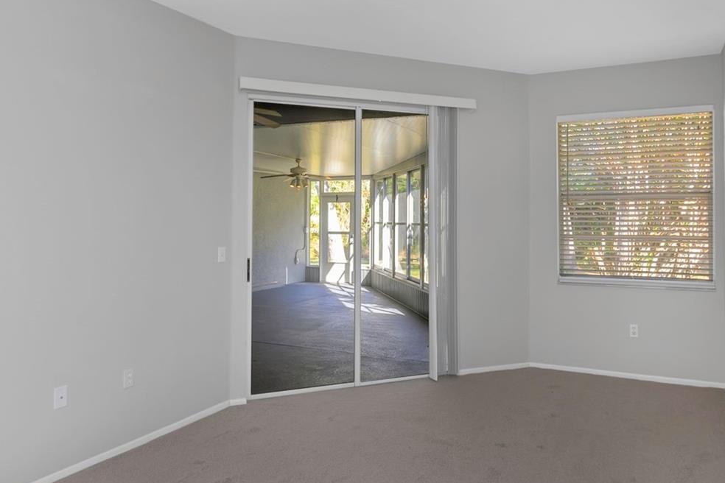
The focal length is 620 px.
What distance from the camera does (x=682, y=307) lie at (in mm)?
4634

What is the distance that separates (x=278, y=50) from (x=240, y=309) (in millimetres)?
1879

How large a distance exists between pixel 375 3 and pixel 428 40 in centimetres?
81

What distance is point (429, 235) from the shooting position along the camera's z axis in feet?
16.6

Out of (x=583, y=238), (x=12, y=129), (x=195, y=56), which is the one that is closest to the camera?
(x=12, y=129)

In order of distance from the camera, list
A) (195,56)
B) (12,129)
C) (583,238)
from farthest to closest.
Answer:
(583,238) > (195,56) > (12,129)

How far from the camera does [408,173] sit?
5054mm

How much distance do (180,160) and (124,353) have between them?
3.94 feet

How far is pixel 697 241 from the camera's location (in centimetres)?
458

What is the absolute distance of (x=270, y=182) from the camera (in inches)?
184

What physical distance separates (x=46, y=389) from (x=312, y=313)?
1.91 meters

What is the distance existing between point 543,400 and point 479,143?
2.11 m

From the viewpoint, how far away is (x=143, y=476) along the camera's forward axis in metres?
3.37

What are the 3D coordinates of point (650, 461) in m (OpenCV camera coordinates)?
(1.54, 1.17, 3.22)

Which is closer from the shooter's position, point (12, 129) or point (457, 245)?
point (12, 129)

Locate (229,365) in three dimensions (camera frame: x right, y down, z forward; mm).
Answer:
(-902, 849, 4514)

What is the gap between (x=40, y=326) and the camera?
10.8 feet

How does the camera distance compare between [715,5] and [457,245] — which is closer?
[715,5]

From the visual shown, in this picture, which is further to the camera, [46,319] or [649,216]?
[649,216]

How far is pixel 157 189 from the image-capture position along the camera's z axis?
390cm

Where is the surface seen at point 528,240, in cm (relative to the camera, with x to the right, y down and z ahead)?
(145, -1, 526)

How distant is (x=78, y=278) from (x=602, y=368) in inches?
152

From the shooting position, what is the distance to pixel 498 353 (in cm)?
520
